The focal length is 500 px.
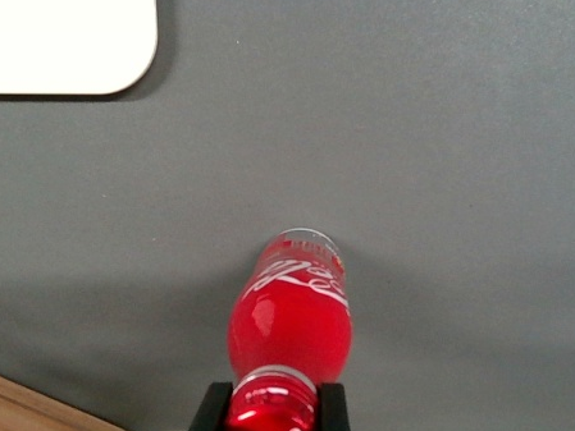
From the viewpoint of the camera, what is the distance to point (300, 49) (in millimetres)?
289

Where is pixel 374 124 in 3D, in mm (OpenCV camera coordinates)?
(52, -54, 294)

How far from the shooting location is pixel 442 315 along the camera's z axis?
31.0cm

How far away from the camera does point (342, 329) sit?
0.195 metres

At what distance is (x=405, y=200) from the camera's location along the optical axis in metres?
0.300

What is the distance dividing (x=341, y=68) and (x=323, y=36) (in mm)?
21

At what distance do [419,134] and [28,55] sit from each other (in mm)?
233

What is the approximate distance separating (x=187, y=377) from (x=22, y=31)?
233 mm

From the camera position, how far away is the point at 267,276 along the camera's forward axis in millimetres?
214

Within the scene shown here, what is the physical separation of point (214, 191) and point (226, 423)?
0.188 m

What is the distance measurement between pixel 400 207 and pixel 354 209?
0.092 feet

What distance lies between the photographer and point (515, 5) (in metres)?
0.281

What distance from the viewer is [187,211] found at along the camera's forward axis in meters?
0.307

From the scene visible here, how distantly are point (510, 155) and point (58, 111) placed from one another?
0.272m

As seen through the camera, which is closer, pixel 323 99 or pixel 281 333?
pixel 281 333

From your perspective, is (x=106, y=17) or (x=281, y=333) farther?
(x=106, y=17)

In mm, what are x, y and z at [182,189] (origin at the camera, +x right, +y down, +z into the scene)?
(-64, -15, 305)

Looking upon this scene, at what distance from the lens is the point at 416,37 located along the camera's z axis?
0.286 m

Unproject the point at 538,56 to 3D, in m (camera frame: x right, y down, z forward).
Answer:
(0.145, -0.092, 0.284)

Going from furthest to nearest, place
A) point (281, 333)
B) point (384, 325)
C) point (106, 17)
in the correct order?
point (384, 325) → point (106, 17) → point (281, 333)

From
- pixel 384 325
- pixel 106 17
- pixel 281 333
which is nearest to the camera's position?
pixel 281 333

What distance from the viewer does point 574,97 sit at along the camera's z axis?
28.7 cm
